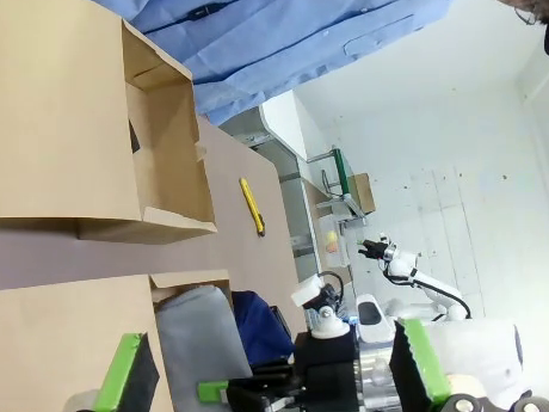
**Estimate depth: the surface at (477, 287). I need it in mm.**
The surface at (477, 287) sits about 3401 millimetres away.

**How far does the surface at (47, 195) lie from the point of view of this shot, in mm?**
319 millimetres.

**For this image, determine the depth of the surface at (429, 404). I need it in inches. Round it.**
About 4 inches.

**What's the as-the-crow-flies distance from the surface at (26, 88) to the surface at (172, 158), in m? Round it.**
The distance is about 0.29 metres.

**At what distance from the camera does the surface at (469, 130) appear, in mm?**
Roughly 3637 millimetres.

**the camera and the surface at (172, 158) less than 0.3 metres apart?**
No

